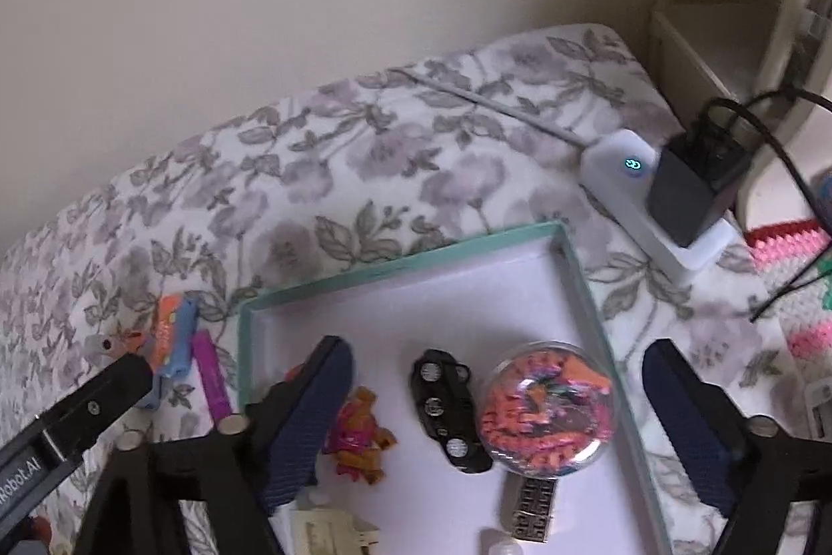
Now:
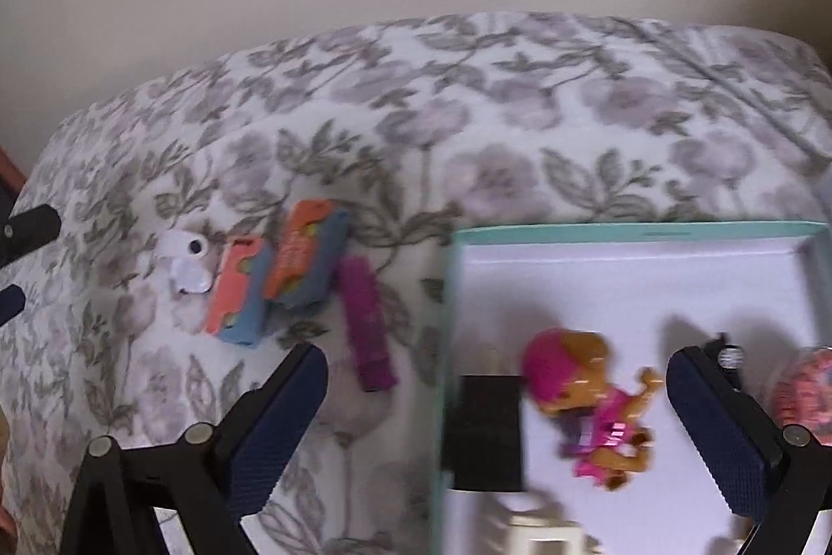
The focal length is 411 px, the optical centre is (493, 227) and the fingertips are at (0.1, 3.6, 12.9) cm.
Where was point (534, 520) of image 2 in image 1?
[319, 509]
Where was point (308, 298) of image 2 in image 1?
[175, 367]
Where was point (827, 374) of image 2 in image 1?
[534, 376]
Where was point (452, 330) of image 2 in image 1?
[247, 375]
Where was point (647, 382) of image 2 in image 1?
[362, 397]
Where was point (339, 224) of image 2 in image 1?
[188, 309]
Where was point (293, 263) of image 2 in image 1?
[163, 345]
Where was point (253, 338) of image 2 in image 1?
[155, 402]
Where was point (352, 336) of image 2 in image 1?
[205, 389]
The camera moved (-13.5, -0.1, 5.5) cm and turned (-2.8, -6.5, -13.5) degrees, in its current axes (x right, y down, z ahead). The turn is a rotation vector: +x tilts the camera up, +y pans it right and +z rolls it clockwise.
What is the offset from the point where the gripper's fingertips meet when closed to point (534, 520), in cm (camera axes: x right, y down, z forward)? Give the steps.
In image 1: (319, 509)
Lens distortion: too large to triangulate
Depth by eye: about 15.5 cm
Right of the camera: about 1.9 cm
Down from the camera: about 13.6 cm
From the fingertips = (right, down, depth) - fingertips = (1.9, 13.6, 15.5) - (0.1, 3.6, 12.9) = (1.8, 10.0, 2.6) cm
Would the fingertips close on that exact spot? no
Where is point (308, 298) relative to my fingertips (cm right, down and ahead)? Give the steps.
In image 1: (175, 367)
Lens distortion: too large to triangulate
Depth by eye: about 21.5 cm
Right of the camera: about -10.5 cm
Down from the camera: about 4.0 cm
From the fingertips = (right, down, depth) - fingertips = (-10.5, 4.0, 21.5) - (0.1, 3.6, 12.9) = (-10.6, 0.4, 8.6) cm
Would the fingertips close on that exact spot? no
